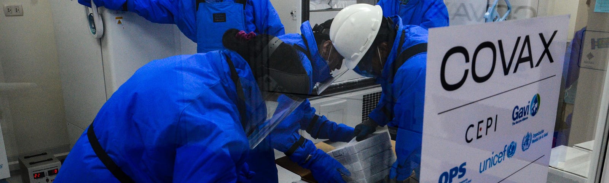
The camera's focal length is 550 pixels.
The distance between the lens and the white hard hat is 2.2 meters.
